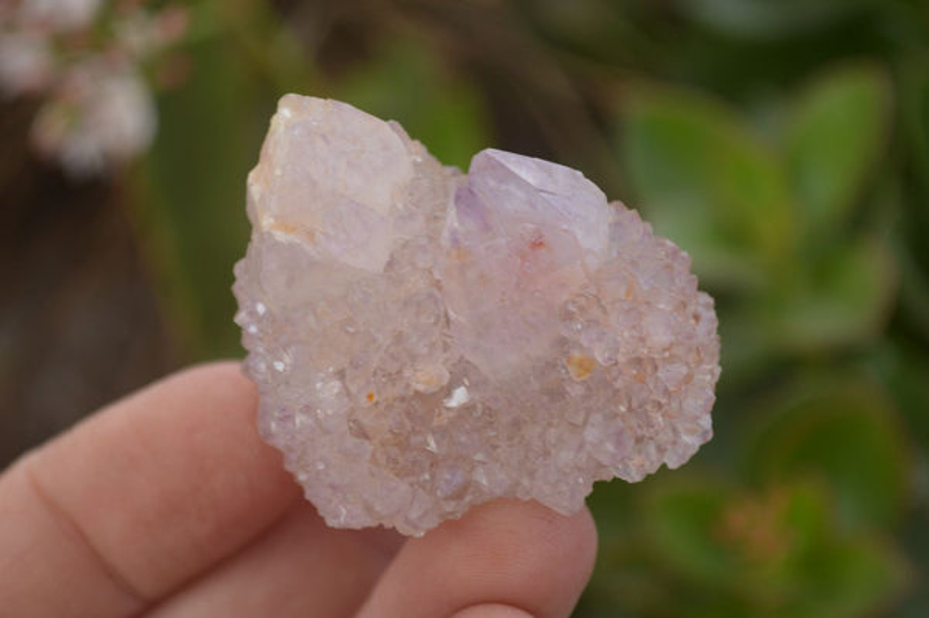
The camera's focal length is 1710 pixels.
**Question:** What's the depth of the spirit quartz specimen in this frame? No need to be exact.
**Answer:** 17 centimeters or so.

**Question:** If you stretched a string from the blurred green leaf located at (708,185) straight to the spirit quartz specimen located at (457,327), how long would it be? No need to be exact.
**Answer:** Just about 9 centimeters.

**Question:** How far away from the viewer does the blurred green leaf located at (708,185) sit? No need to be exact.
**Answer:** The camera is 25 centimeters from the blurred green leaf located at (708,185).

